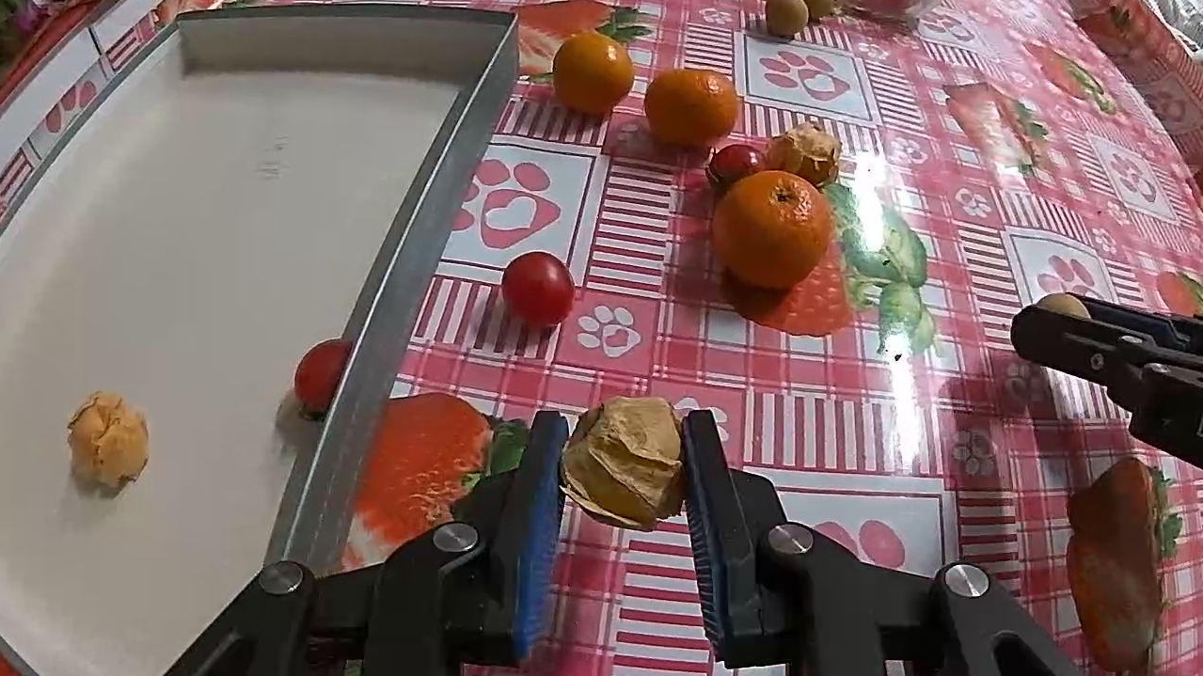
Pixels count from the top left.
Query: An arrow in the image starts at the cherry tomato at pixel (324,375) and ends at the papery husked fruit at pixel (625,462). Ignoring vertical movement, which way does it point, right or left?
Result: Right
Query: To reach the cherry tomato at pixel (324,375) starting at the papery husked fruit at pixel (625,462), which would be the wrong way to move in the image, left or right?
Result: Right
